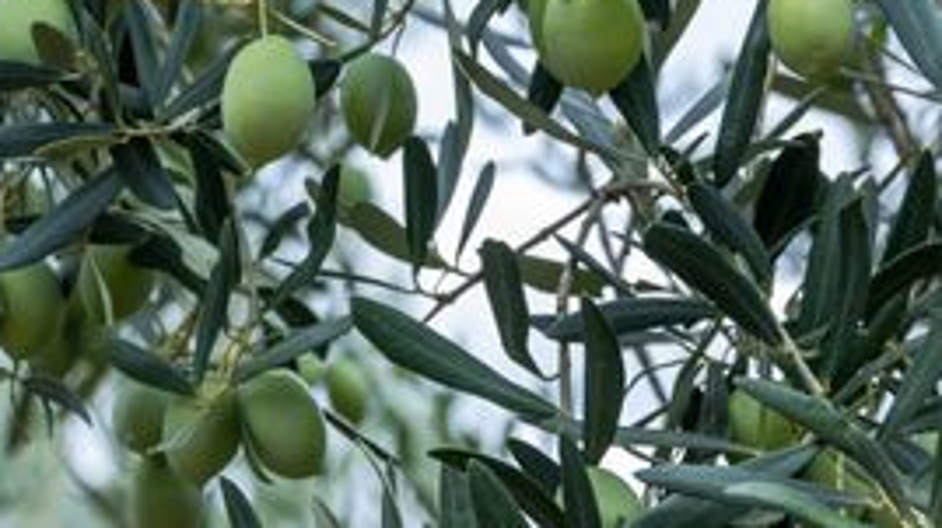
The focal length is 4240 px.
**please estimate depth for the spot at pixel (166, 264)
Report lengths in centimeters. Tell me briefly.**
Around 85.1 cm.

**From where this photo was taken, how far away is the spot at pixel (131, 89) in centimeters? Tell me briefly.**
Depth: 83.0 cm.

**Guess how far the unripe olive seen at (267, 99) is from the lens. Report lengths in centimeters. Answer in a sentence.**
Its depth is about 75.8 cm.

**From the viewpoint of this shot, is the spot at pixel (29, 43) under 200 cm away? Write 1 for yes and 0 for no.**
1

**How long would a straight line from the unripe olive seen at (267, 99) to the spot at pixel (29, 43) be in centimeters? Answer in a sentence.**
It comes to 9.2 cm.

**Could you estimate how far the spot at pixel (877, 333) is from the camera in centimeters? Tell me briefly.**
Somewhere near 75.0 cm.

